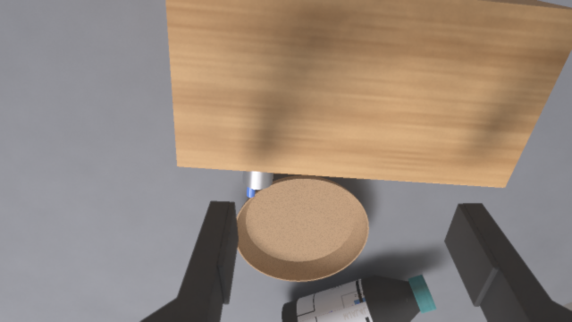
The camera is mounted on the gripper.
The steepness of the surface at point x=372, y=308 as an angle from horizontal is 55 deg.
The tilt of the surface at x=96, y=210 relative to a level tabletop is 0 deg.
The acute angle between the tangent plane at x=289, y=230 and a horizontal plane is 0 deg.
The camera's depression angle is 59 deg.
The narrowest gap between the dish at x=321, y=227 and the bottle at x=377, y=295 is 2 centimetres.
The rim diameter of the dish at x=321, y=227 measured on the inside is 10 centimetres.
